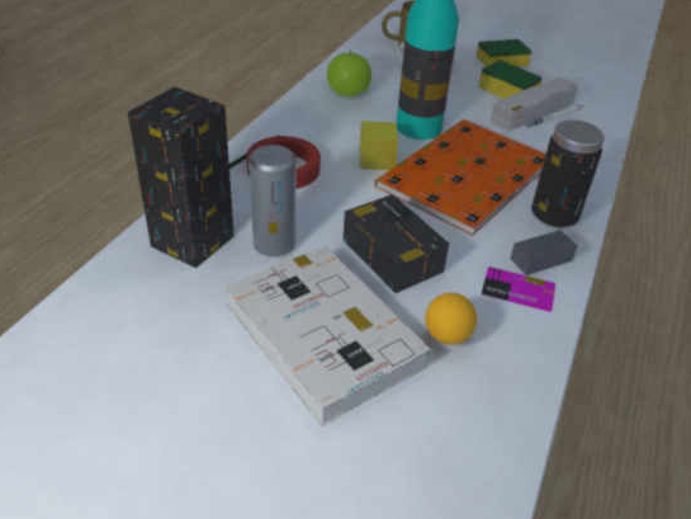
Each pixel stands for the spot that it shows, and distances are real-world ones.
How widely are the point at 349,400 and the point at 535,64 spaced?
2.973 feet

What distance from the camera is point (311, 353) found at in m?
0.712

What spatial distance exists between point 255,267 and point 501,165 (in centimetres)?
41.4

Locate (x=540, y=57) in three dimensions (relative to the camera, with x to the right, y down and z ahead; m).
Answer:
(0.389, -0.402, 1.353)

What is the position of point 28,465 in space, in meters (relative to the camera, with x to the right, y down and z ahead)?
(-0.282, 0.183, 0.637)

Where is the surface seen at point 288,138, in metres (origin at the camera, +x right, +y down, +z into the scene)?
(-0.084, -0.179, 1.027)

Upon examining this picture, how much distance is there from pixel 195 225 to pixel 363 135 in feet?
1.008

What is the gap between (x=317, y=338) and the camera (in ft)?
2.388

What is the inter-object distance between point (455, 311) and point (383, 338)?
8.2 cm

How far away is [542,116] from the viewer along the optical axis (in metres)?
1.164

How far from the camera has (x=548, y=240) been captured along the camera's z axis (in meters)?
0.873

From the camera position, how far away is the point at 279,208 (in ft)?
2.660

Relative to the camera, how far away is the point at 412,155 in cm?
103.2

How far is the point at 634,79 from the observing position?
1.304 metres

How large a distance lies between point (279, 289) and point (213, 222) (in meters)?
0.127

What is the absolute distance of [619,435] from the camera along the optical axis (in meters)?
1.540

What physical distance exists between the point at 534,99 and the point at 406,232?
0.453 meters

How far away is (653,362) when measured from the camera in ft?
5.610
